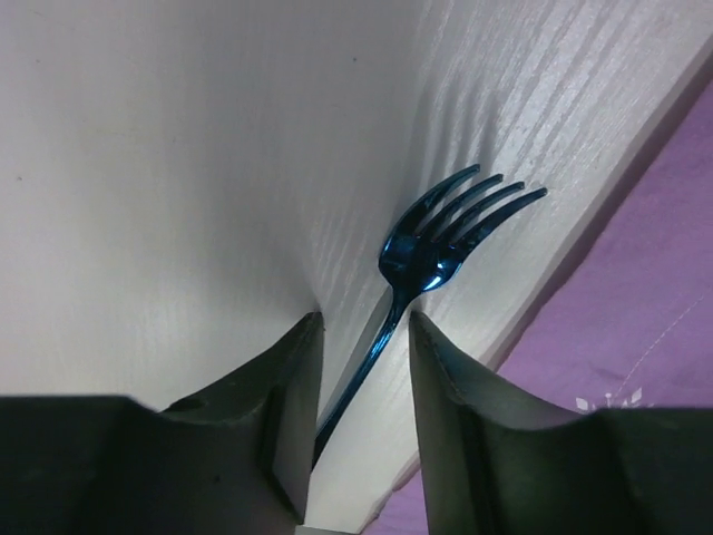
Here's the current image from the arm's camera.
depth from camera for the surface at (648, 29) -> Approx. 83 mm.
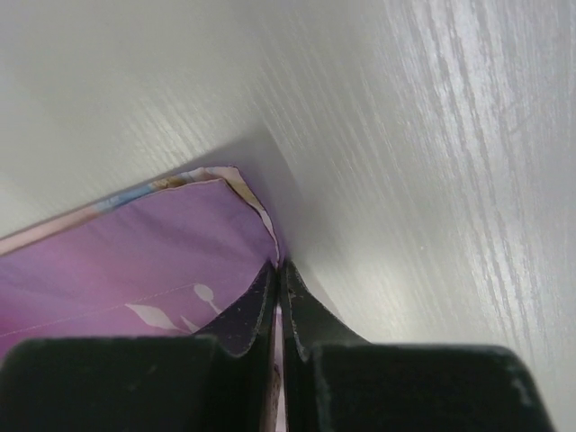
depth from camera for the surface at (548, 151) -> Approx. 102 mm.
